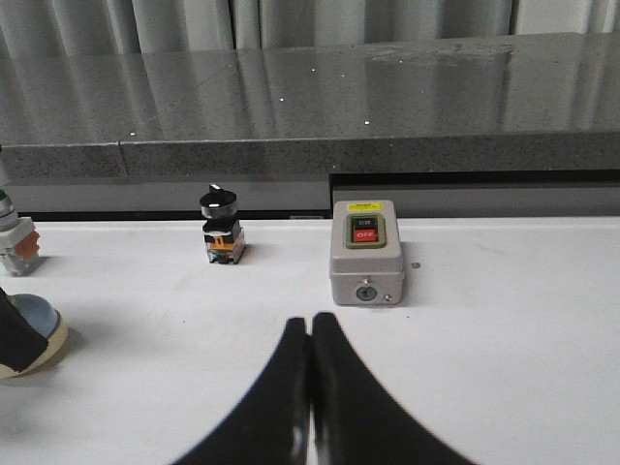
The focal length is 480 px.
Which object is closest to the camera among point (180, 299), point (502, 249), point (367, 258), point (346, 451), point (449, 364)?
point (346, 451)

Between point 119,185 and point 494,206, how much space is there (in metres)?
0.412

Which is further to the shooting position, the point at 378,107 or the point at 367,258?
the point at 378,107

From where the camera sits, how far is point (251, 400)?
0.252ft

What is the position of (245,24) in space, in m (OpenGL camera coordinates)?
(-0.132, 0.423, -1.032)

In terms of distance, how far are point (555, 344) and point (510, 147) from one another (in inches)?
7.75

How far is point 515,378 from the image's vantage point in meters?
0.318

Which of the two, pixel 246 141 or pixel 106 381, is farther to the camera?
pixel 246 141

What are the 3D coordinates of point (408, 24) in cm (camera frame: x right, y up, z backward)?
(22.4, 43.5, -106.3)

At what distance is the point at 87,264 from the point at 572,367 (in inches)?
16.94

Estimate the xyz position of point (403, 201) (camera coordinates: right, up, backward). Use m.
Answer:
(0.105, 0.021, -0.516)

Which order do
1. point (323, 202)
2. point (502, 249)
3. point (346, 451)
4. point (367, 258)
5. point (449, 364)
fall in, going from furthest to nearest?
point (323, 202) → point (502, 249) → point (367, 258) → point (449, 364) → point (346, 451)

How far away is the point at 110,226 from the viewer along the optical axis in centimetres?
55.1

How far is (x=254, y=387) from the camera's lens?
8.1cm

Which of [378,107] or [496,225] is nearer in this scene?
[496,225]

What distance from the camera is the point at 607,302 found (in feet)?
1.244

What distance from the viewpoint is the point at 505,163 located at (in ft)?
1.529

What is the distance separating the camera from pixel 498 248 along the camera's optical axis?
1.494 ft

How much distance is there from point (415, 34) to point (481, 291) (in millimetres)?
820

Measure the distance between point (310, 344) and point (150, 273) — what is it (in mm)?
394

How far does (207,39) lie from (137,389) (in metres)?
0.895

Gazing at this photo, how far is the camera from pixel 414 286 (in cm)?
41.3

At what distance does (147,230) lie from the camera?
53.8 cm
